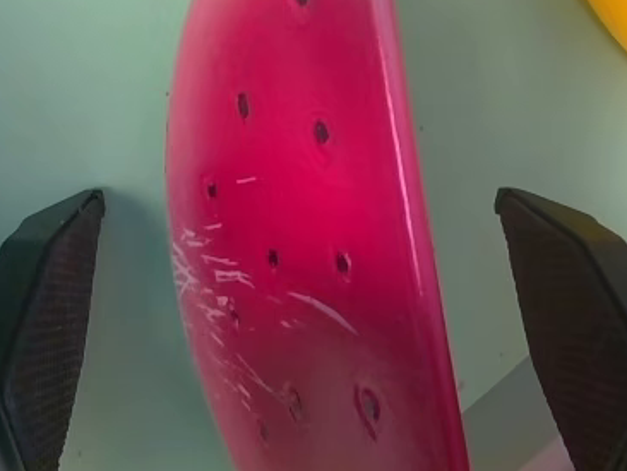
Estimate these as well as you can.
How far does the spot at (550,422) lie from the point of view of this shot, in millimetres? 167 mm
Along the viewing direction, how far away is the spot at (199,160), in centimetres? 10.1 cm
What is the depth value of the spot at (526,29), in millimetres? 155 mm
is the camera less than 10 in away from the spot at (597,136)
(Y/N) Y
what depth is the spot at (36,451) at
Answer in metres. 0.088 m
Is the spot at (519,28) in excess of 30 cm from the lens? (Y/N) N
